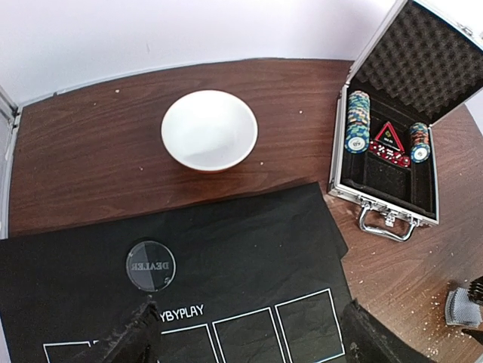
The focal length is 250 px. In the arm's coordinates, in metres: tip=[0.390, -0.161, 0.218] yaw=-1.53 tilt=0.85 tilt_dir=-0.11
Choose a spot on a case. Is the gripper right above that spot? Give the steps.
Case: pixel (418, 69)
Going straight down, the gripper lands at: (224, 301)
Error right in the picture ≈ 0.290 m
Error up in the picture ≈ 0.318 m
Picture right, in the arm's axes = (cos(yaw), sin(yaw)) = (cos(-1.53), sin(-1.53)) = (0.041, -0.999)
Picture up, in the arm's axes = (-sin(yaw), cos(yaw)) = (0.999, 0.041)
Move = error right * picture right + error up * picture up = 0.290 * (0.041, -0.999) + 0.318 * (0.999, 0.041) = (0.330, -0.277) m
Target = tip + move = (0.390, -0.161) + (0.330, -0.277) = (0.720, -0.438) m
Length of the move = sqrt(0.330^2 + (-0.277)^2) = 0.431 m
Lined up (within 0.02 m)? 0.431 >= 0.02, so no
